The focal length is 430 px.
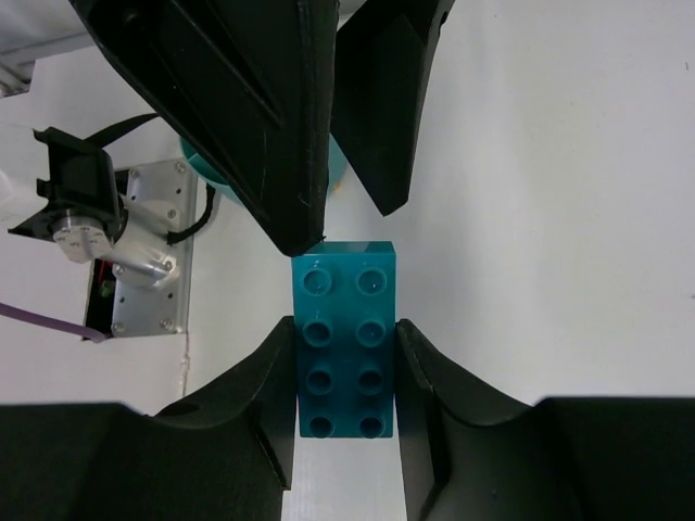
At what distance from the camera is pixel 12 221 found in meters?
0.31

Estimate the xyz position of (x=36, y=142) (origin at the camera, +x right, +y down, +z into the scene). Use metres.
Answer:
(-0.236, -0.091, 0.312)

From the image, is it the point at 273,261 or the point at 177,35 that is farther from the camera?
the point at 273,261

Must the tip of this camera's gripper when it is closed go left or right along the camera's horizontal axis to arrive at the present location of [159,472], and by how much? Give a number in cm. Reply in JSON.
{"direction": "left", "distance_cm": 1.8}

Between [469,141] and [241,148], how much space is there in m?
0.35

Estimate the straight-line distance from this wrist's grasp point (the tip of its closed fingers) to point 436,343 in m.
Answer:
0.25

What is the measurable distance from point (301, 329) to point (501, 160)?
0.34 metres

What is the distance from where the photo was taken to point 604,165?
38.3 cm

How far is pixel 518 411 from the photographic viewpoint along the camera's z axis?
70mm

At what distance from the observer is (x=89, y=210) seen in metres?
0.34

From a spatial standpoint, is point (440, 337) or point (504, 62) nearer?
point (440, 337)

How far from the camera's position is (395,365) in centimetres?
13.0

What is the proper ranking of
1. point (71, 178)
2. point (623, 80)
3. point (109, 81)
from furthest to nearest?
point (109, 81) → point (623, 80) → point (71, 178)

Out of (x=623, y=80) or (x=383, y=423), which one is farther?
(x=623, y=80)

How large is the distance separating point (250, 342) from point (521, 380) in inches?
9.94

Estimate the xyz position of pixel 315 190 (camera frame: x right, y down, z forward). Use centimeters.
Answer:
(-1.0, -2.0, 11.2)

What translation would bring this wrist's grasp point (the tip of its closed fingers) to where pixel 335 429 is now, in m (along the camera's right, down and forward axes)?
(-0.004, 0.031, -0.013)

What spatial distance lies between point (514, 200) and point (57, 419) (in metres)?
0.41

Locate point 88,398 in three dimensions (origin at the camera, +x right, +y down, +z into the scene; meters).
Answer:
(-0.280, 0.140, 0.444)

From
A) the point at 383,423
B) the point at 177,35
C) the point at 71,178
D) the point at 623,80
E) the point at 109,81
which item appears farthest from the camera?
the point at 109,81

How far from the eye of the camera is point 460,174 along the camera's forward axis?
413 millimetres

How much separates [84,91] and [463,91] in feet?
1.60

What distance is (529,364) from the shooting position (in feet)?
1.17

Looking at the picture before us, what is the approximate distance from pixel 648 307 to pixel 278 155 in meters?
0.36

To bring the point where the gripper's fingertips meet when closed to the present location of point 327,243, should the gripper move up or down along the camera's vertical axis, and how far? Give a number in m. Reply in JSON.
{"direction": "up", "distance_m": 0.029}

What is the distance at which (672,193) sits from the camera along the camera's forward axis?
0.36 metres

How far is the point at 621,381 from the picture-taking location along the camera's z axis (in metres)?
0.34
